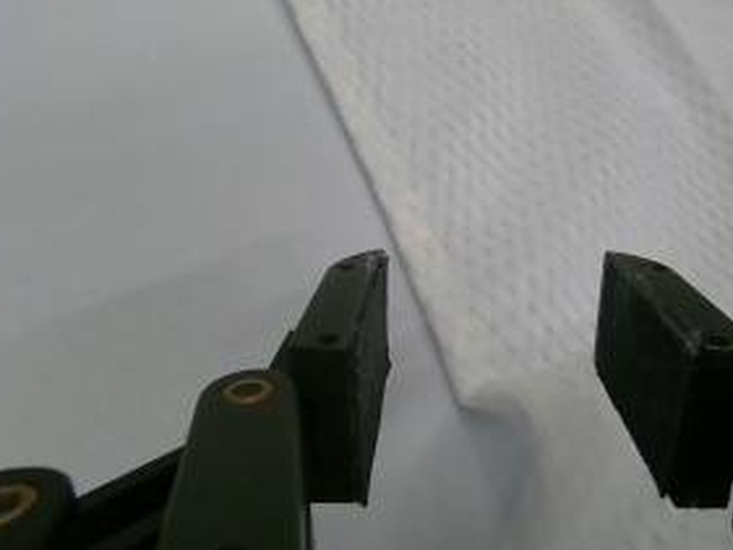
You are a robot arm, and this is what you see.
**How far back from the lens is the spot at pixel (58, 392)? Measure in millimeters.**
Looks like 128 mm.

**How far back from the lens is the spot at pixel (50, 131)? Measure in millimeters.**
That's 153 mm.

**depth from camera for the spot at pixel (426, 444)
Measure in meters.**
About 0.133 m.

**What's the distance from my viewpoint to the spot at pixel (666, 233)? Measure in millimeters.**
The depth is 170 mm.

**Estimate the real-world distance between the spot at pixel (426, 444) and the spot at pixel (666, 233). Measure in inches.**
About 4.1 in.

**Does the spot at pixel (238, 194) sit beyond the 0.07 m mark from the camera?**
Yep.

